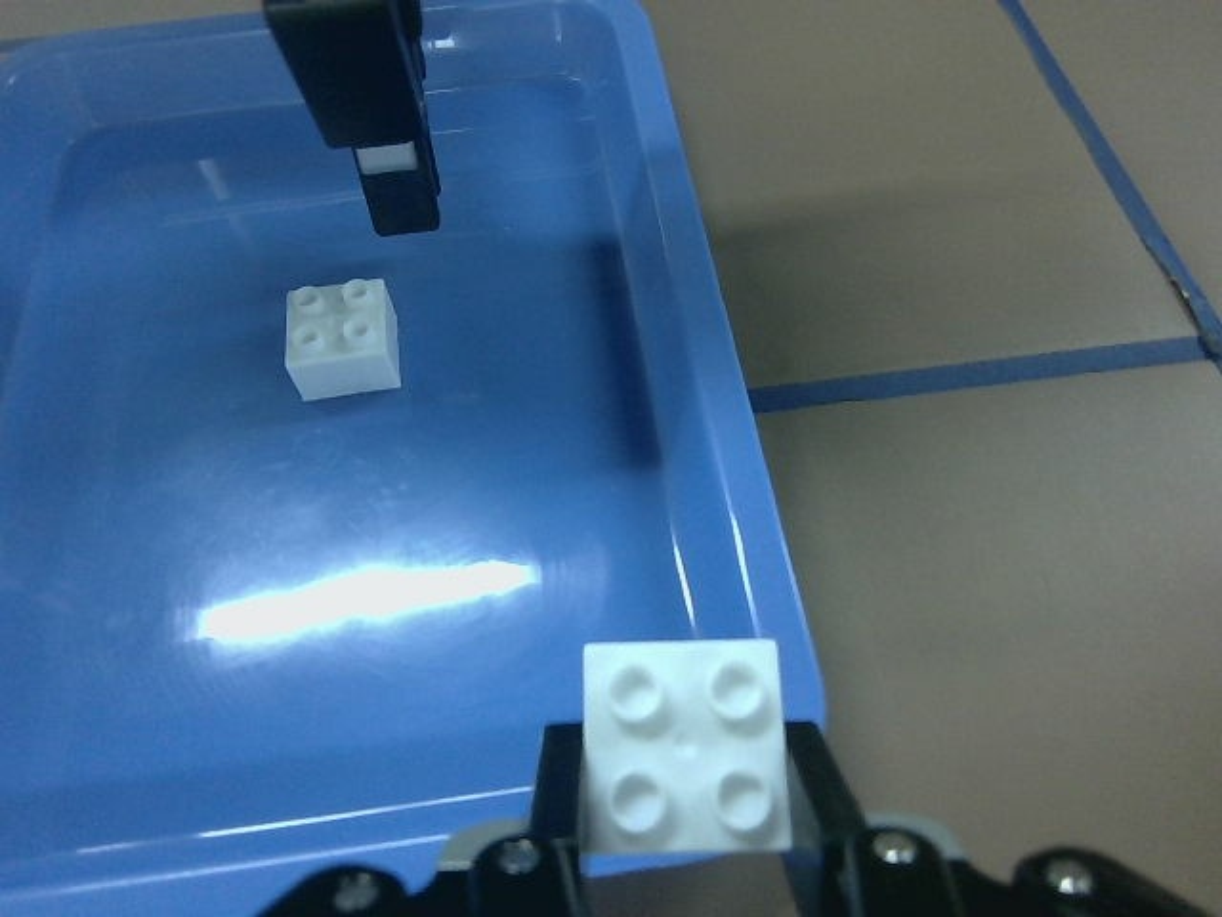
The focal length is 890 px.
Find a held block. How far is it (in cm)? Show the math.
Pixel: (684, 747)
Endpoints: (681, 642), (686, 852)
Span in the image = √((686 - 681)² + (852 - 642)²) = 210 px
Actual span ≈ 3.1 cm
Distance from the camera = focal length × actual span / span in the image = 890 × 3.1 / 210 = 13.1 cm
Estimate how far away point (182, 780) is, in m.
0.233
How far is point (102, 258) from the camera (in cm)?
33.0
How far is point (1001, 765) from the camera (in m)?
0.230
